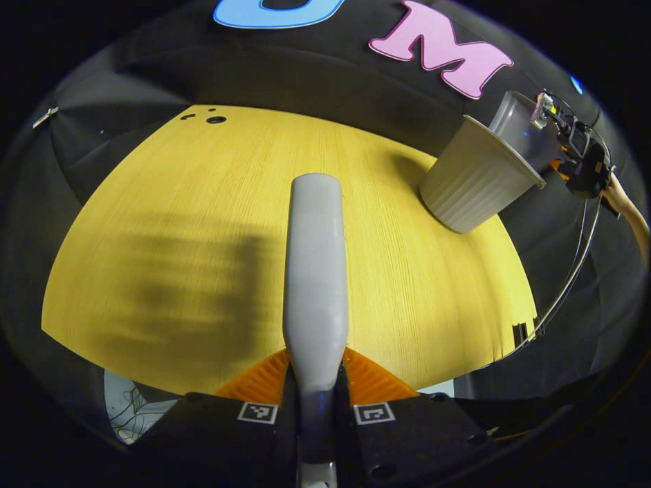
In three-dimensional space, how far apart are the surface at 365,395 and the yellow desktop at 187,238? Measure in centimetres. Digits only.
28

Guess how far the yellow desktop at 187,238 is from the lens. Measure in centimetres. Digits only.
25

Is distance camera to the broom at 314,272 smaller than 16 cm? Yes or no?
yes

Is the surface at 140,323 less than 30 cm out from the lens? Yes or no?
yes

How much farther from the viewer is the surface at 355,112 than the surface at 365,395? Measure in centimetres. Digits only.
46

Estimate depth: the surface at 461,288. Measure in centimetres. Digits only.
35

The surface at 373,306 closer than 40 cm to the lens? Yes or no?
yes

